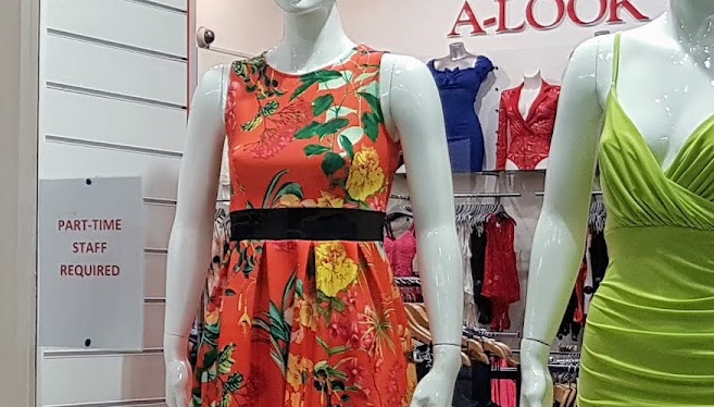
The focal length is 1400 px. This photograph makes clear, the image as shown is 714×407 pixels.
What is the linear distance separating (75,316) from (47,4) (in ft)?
2.20

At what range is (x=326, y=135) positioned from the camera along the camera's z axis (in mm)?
2542

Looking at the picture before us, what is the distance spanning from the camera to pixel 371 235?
2.53 meters

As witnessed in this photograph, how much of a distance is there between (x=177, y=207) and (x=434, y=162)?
1.76ft

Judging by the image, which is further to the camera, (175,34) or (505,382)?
(175,34)

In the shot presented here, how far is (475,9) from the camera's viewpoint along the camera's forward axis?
2.50 metres

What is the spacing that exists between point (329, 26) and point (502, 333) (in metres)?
0.64

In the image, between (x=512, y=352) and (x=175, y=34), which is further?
(x=175, y=34)

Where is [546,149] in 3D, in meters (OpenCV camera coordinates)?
(0.32, -0.09, 2.38)

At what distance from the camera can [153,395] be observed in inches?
109

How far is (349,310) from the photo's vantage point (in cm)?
251

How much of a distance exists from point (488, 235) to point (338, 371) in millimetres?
361

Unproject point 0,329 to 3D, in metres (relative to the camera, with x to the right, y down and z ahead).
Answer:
(-0.76, 0.27, 2.93)

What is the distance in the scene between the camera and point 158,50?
2.89 meters

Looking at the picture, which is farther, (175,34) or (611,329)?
(175,34)

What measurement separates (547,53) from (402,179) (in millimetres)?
339

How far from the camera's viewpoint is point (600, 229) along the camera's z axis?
90.0 inches

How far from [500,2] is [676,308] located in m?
0.64

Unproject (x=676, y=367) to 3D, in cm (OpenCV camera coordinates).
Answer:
(49, 25, 218)

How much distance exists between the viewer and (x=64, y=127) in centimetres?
297

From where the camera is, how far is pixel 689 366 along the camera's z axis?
217 centimetres
